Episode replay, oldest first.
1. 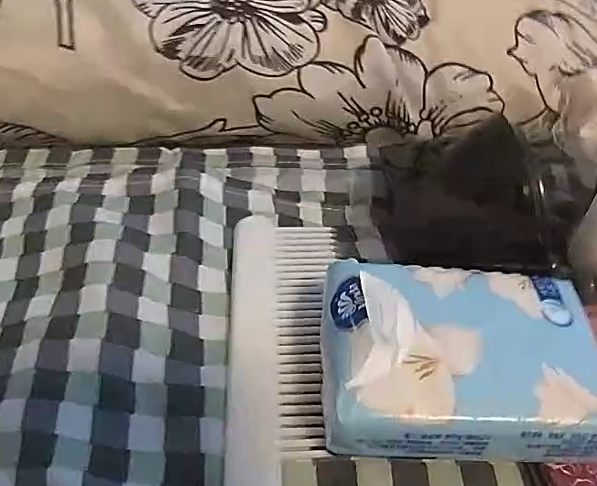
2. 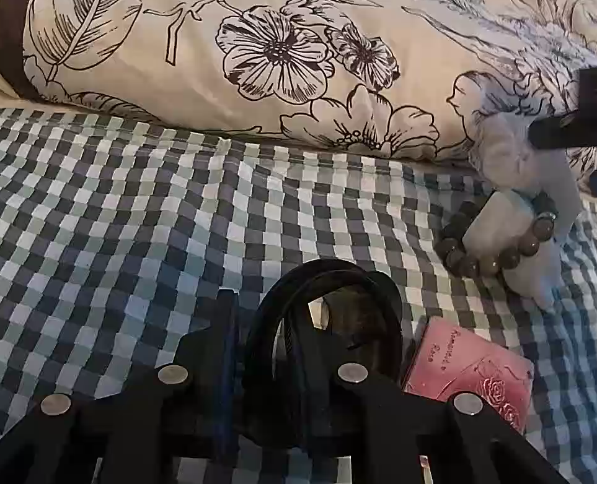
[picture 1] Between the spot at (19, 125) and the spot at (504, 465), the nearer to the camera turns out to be the spot at (504, 465).
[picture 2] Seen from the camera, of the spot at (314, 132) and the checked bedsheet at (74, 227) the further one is the spot at (314, 132).
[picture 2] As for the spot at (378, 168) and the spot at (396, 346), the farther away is the spot at (378, 168).
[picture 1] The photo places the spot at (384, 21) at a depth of 22 centimeters.
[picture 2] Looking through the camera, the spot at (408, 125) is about 23 centimeters away.
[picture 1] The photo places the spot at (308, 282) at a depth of 16 centimeters.
